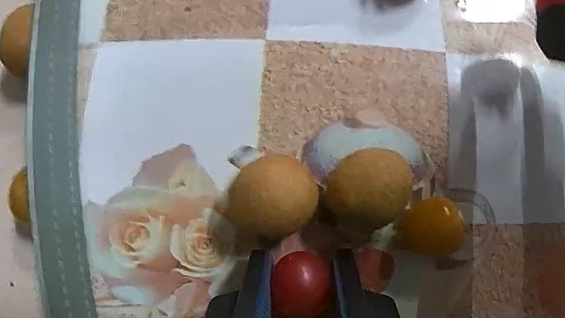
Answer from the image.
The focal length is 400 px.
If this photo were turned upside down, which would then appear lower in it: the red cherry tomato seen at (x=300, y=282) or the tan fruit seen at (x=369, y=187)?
the tan fruit
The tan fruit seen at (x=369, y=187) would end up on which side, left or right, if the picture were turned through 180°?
left
